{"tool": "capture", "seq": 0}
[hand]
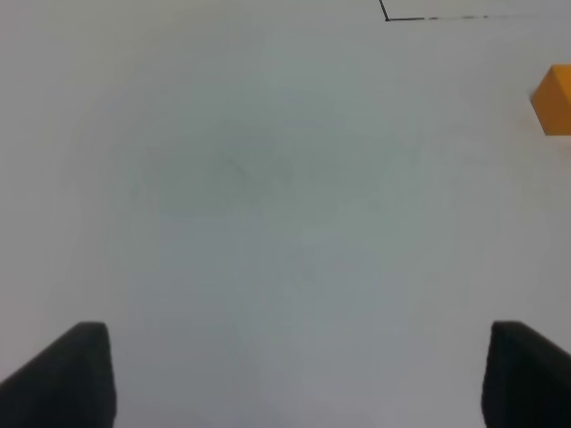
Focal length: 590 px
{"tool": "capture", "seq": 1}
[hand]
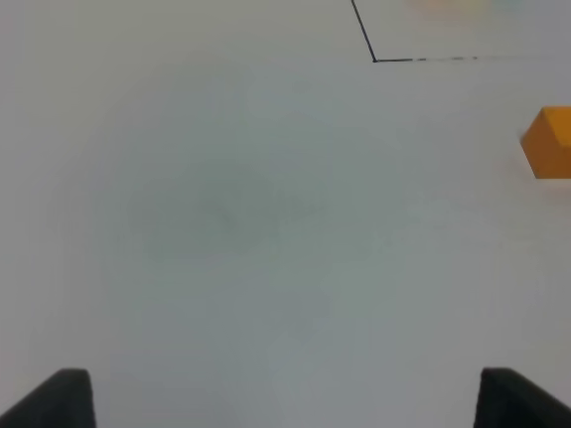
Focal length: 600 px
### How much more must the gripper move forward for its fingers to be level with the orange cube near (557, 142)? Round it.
32 cm

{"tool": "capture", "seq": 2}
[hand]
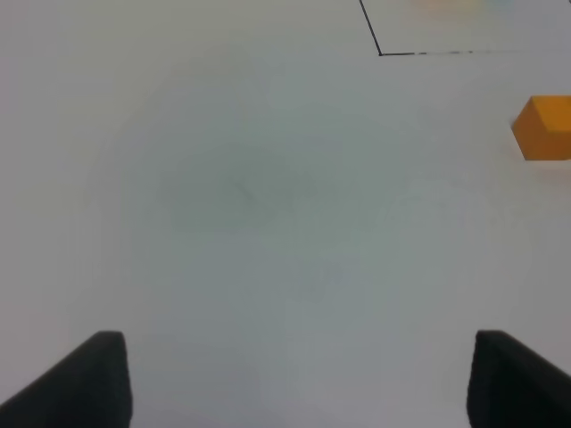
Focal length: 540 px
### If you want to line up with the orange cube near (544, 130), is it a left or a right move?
right

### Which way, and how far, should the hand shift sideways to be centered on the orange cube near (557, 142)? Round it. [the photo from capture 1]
20 cm right

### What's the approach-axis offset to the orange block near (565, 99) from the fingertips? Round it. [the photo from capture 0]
32 cm

